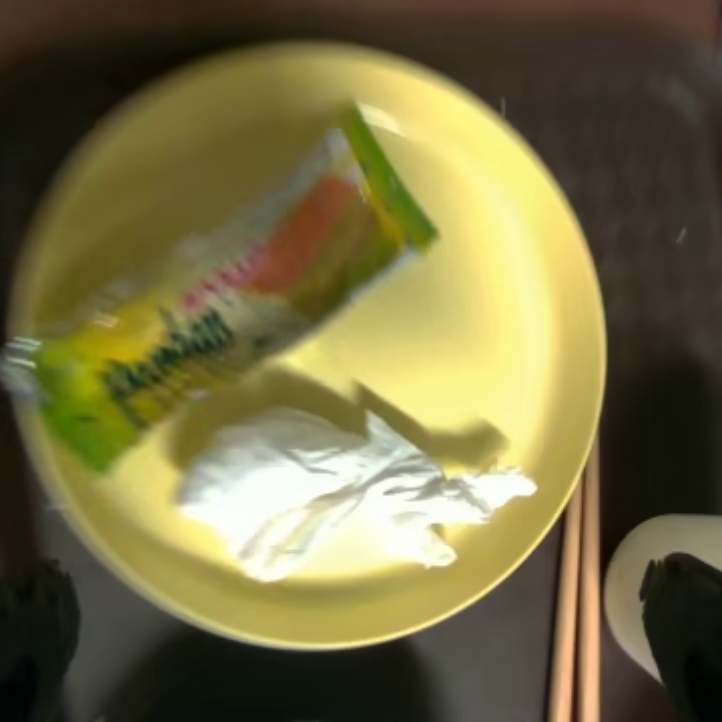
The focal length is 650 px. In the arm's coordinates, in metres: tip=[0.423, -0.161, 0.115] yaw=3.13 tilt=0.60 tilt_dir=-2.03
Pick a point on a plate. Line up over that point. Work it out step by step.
Plate: pixel (460, 351)
Spot straight below the gripper: (255, 502)
Offset right in the picture: about 0.073 m
Offset up in the picture: about 0.048 m
Picture right, in the arm's axes = (cos(yaw), sin(yaw)) = (cos(3.13), sin(3.13)) = (-1.000, 0.012)
Picture up, in the arm's axes = (-sin(yaw), cos(yaw)) = (-0.012, -1.000)
Move = offset right * picture right + offset up * picture up = 0.073 * (-1.000, 0.012) + 0.048 * (-0.012, -1.000) = (-0.074, -0.047) m
New position = tip + move = (0.423, -0.161) + (-0.074, -0.047) = (0.349, -0.208) m
Length of the move = sqrt((-0.074)^2 + (-0.047)^2) = 0.088 m
Lined up before moving (within 0.02 m)? 0.088 >= 0.02, so no
